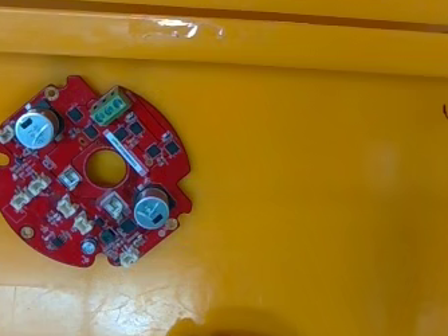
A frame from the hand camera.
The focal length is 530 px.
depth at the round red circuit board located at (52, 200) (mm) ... 252
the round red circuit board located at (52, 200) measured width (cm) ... 9.2
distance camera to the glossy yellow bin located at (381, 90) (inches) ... 9.9
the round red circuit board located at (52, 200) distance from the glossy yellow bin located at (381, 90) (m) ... 0.166
